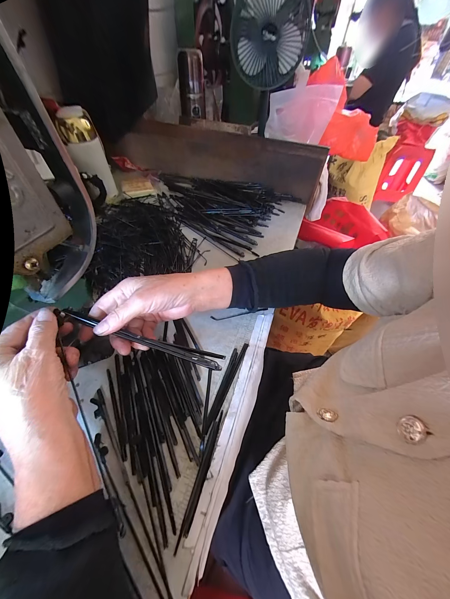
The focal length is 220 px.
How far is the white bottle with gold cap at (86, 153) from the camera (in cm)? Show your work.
Opposite edges: (63, 106), (110, 200)
Physical size ≈ 21.6 cm
Size in the image = sqrt((110 - 63)^2 + (200 - 106)^2) = 105 px
Depth = focal length * physical size / size in the image = 220 * 21.6 / 105 = 45.3 cm
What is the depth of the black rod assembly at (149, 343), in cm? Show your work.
Opposite edges: (66, 317), (218, 363)
Physical size ≈ 17.5 cm
Size in the image = sqrt((218 - 66)^2 + (363 - 317)^2) = 159 px
Depth = focal length * physical size / size in the image = 220 * 17.5 / 159 = 24.2 cm
